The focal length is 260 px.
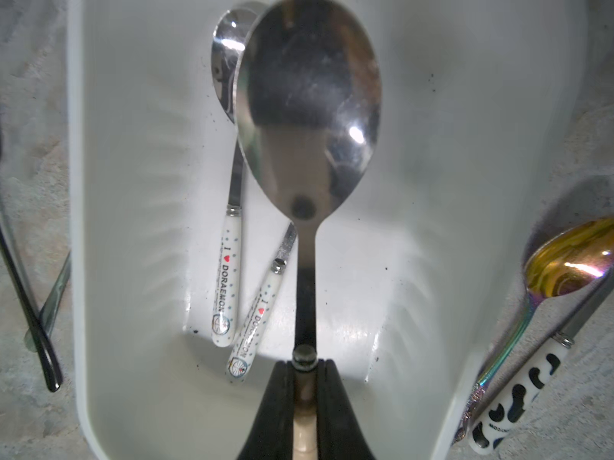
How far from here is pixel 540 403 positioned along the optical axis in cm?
17.5

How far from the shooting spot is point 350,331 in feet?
0.553

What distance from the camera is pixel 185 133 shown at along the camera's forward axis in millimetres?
141

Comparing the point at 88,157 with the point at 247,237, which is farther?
the point at 247,237

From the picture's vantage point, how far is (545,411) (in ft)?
0.578

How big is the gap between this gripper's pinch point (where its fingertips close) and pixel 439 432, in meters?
0.066

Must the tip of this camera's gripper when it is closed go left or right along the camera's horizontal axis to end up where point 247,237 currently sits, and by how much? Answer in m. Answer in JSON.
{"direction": "left", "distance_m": 0.034}

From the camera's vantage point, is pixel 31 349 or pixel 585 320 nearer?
pixel 585 320

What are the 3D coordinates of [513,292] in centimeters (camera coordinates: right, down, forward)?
(12.3, 3.5, 16.0)

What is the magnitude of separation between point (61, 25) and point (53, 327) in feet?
0.613

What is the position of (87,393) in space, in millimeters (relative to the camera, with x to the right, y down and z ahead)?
(-98, 68, 111)

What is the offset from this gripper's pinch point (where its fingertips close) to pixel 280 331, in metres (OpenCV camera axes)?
(-0.015, 0.013, 0.076)

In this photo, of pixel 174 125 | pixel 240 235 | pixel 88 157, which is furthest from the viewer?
pixel 240 235

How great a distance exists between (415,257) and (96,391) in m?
0.175

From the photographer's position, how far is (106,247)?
4.27 inches

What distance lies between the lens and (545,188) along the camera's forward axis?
14.6cm

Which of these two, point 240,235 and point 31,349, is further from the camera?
point 31,349

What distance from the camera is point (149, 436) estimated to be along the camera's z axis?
0.457 feet

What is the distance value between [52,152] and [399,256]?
221mm

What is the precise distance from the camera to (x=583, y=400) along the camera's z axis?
0.567ft

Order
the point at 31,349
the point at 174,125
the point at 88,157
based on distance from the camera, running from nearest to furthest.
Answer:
the point at 88,157
the point at 174,125
the point at 31,349

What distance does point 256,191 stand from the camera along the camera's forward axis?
152mm

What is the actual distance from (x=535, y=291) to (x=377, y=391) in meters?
0.108

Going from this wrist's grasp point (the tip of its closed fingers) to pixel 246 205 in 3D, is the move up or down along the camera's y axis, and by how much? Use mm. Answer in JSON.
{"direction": "up", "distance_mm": 64}

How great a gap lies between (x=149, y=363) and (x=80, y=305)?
0.063 metres

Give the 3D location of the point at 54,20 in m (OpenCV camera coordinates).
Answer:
(-0.141, -0.109, 0.137)

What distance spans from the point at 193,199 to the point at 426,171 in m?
0.135
